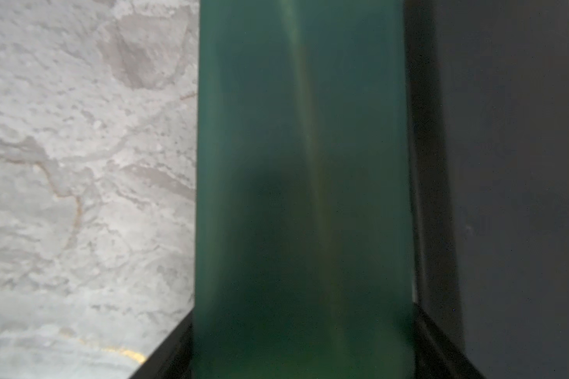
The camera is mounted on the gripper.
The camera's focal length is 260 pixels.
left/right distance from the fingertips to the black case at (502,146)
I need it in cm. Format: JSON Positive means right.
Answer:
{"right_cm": 7.3}
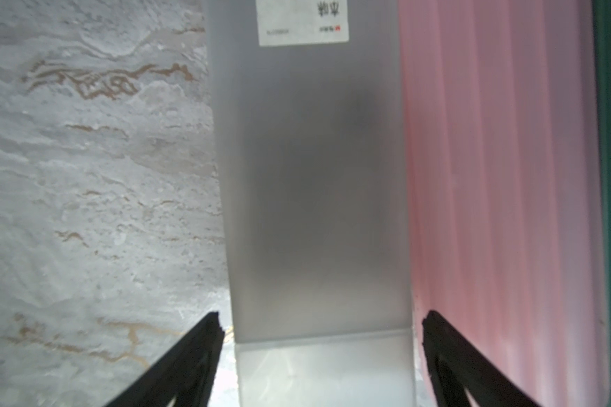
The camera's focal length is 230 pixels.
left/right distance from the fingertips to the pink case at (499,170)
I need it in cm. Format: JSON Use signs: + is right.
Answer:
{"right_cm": 8.2}
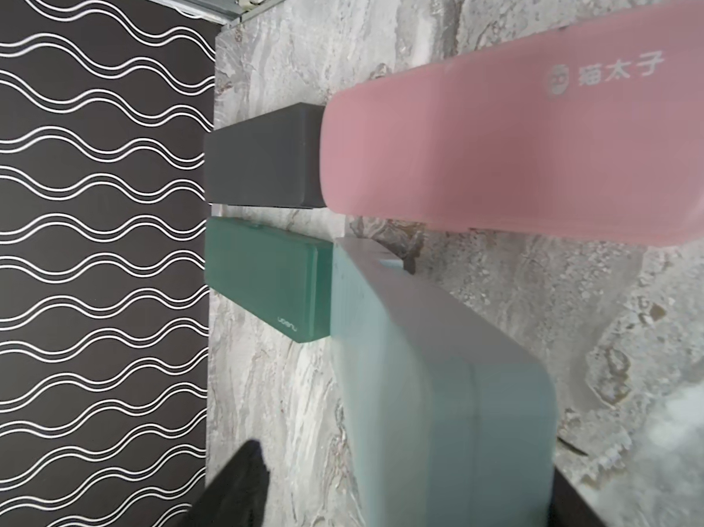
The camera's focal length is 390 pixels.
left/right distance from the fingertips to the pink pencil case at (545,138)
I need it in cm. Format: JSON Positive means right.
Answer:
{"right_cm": 5.9}
